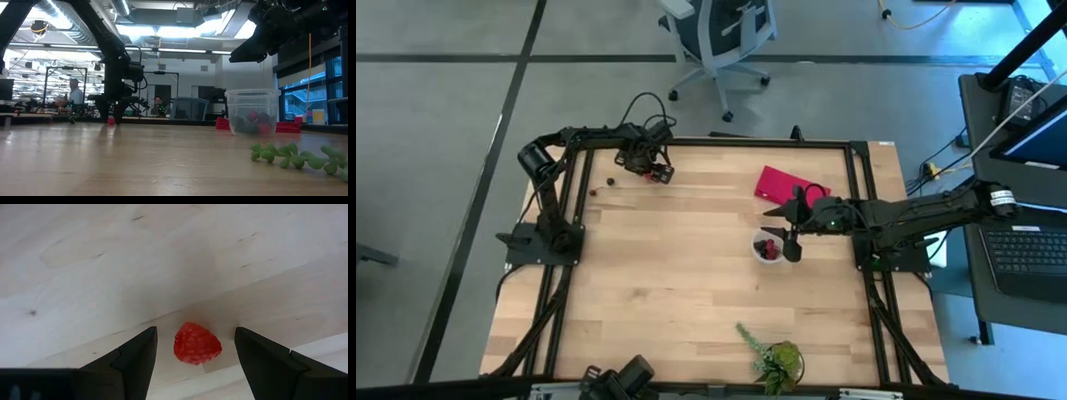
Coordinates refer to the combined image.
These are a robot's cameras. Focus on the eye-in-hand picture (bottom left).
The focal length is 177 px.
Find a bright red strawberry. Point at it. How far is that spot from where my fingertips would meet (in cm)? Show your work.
Where the fingertips would meet: pixel (192, 334), depth ≈ 11.0 cm
Bright red strawberry: pixel (197, 343), depth ≈ 10.0 cm
Ahead = object depth − fingertip depth = 10.0 − 11.0 = -1.0 cm
Right of the fingertips ≈ 0.2 cm
Down from the fingertips ≈ 0.4 cm
Distance = √(ahead² + right² + down²) = √((-1.0)² + 0.2² + 0.4²) = 1.1 cm
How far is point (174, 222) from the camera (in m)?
0.097
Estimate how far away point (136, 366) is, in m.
0.077
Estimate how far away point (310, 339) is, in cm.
11.0
